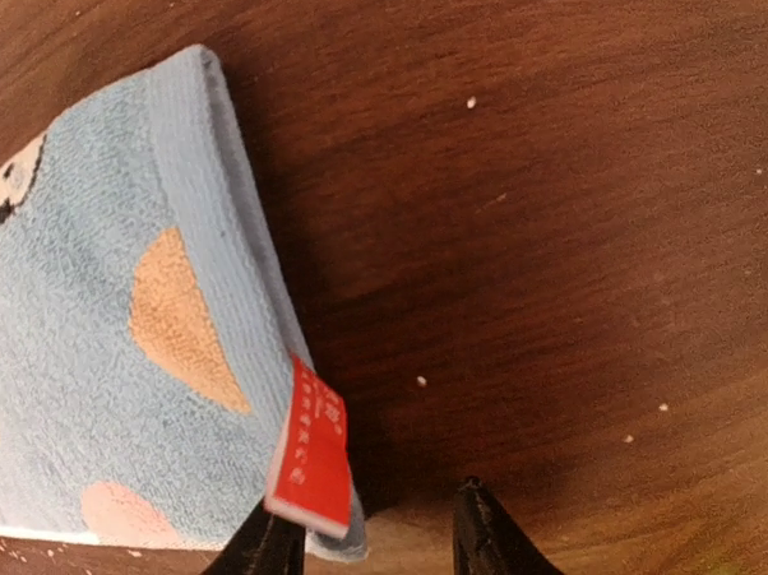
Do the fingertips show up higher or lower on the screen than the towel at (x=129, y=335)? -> lower
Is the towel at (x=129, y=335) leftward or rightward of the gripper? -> left
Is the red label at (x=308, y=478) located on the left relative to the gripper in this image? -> yes
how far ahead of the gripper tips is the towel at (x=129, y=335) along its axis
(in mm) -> 12 mm
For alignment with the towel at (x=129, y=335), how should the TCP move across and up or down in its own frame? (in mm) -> left 57 mm, up 36 mm
